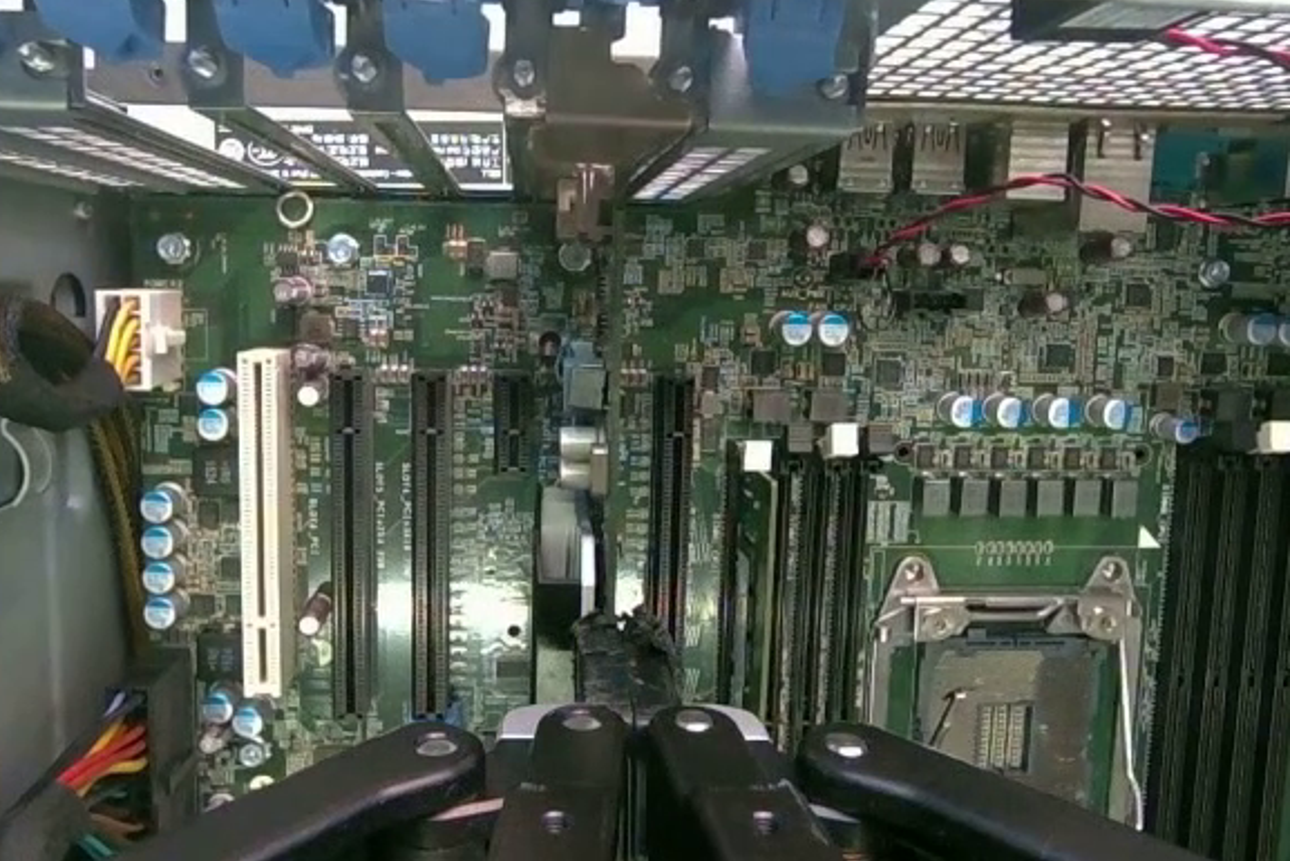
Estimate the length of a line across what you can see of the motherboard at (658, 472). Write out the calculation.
True span: about 29.9 cm
Edges: (144, 472), (1275, 472)
Span in pixels = 1275 - 144 = 1131 px
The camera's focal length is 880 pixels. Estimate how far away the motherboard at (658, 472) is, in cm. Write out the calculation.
Depth = focal length * true span / span in pixels = 880 * 29.9 / 1131 = 23.3 cm
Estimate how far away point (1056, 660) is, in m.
0.239
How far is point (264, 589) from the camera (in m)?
0.215
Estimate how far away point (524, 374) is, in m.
0.225
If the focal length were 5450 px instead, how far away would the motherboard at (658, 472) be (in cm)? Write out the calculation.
Depth = focal length * true span / span in pixels = 5450 * 29.9 / 1131 = 144.1 cm
